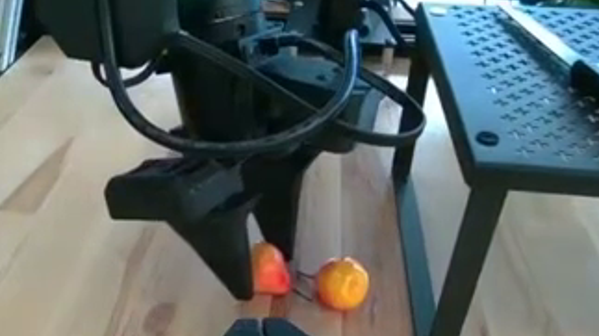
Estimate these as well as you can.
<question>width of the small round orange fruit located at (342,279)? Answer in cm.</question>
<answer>3.1 centimeters</answer>
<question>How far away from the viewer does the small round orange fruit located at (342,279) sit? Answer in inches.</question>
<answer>The camera is 14.2 inches from the small round orange fruit located at (342,279).</answer>
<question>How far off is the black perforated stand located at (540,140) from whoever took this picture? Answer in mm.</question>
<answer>267 millimeters, roughly.</answer>
